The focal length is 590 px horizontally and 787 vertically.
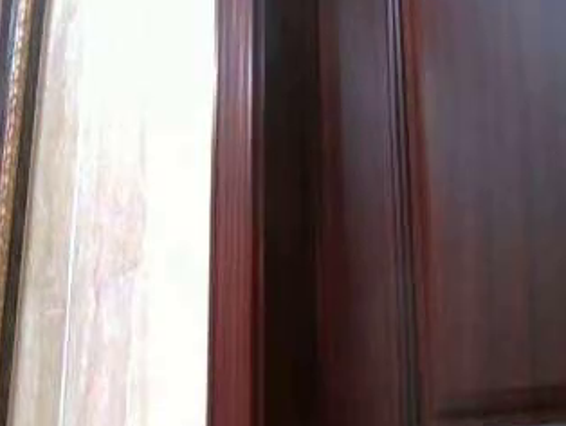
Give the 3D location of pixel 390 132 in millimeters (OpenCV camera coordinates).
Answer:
(127, -70, 690)

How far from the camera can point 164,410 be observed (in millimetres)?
738

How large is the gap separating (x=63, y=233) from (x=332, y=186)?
1.614ft

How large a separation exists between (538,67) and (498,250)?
142 millimetres

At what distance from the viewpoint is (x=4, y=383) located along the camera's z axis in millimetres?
847

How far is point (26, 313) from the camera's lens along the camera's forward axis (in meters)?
0.907

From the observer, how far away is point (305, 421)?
659mm

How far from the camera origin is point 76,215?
99.3cm

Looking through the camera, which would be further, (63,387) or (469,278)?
(63,387)

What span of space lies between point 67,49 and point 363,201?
628 mm

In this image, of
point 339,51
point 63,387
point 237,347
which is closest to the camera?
point 237,347

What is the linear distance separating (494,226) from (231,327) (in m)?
0.290

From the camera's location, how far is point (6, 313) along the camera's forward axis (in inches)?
33.96

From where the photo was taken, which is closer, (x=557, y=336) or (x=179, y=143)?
(x=557, y=336)

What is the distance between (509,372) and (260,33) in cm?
41.2

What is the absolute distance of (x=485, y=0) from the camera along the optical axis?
63.5cm

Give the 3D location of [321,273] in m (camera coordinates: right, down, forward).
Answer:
(0.049, 0.056, 0.720)

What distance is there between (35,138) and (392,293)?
61.6cm

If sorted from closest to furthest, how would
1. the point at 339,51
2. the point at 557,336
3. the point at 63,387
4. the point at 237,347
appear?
the point at 557,336
the point at 237,347
the point at 339,51
the point at 63,387

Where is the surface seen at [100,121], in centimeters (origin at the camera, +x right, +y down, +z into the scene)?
(-30.1, -11.1, 100.0)

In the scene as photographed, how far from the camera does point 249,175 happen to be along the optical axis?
0.677m

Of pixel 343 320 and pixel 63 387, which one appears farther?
pixel 63 387

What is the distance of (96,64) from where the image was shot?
1047 millimetres
